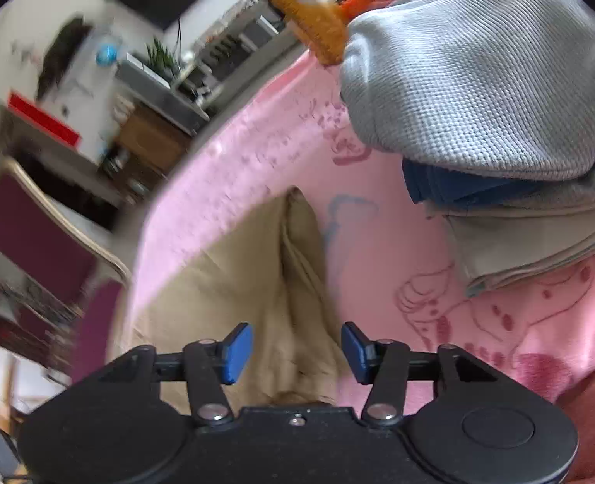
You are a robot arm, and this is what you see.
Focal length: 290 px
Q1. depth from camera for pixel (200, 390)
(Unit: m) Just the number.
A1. 0.061

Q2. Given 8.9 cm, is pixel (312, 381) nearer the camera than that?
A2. No.

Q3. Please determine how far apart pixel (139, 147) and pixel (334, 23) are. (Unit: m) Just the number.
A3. 2.220

